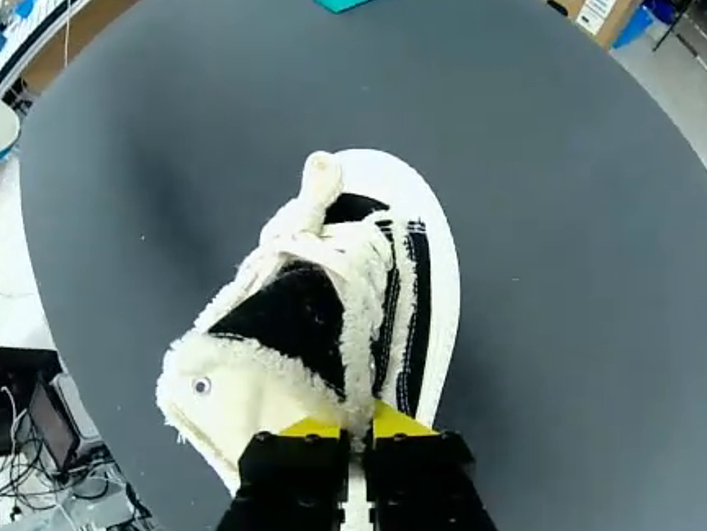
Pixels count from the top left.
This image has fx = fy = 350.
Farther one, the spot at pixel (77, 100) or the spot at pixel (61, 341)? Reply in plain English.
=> The spot at pixel (77, 100) is farther.
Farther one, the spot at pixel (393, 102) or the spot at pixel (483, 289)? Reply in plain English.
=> The spot at pixel (393, 102) is farther.
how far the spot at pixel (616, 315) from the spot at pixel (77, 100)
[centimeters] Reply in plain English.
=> roughly 66.1 cm
